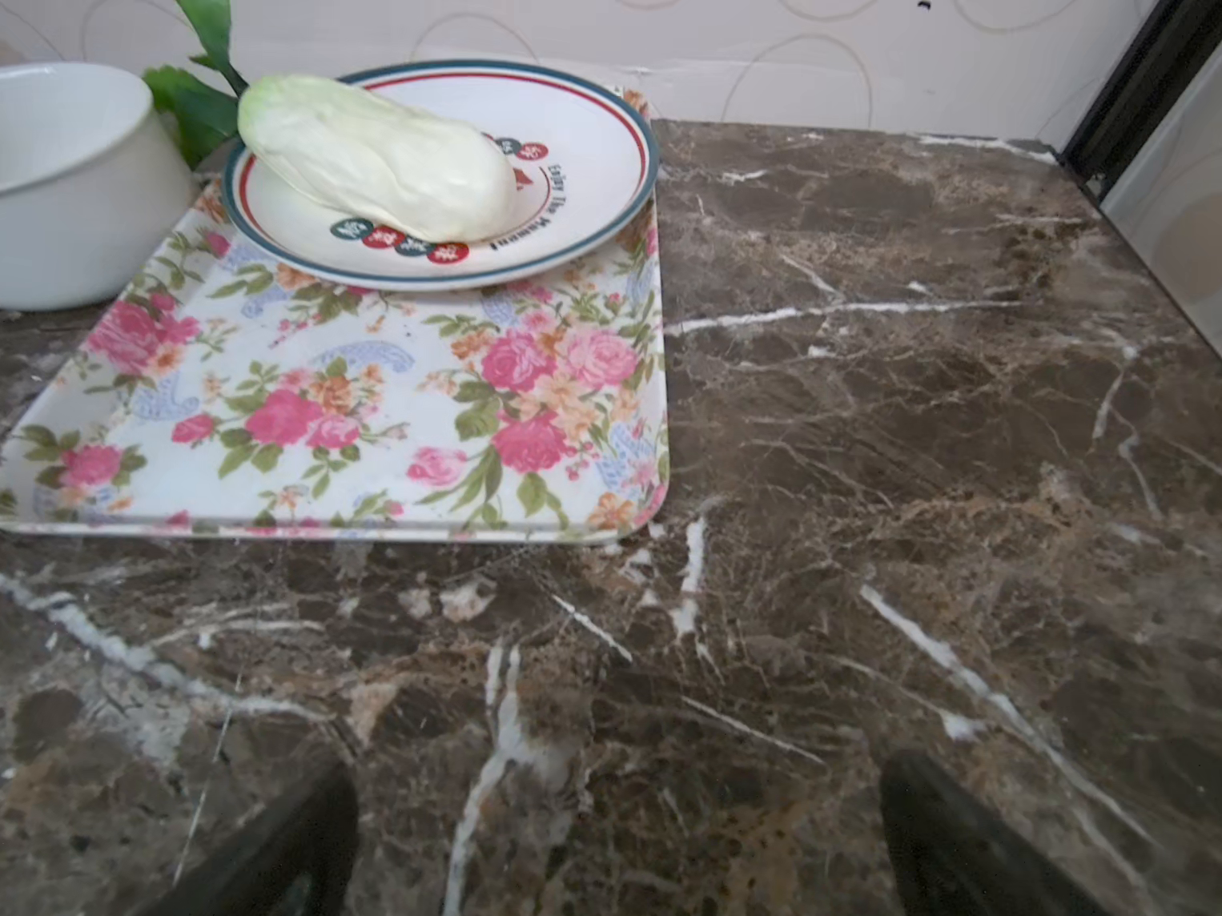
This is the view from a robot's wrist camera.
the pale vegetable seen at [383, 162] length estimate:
12.7 cm
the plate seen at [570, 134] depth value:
29.9 cm
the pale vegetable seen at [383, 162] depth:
21.7 cm
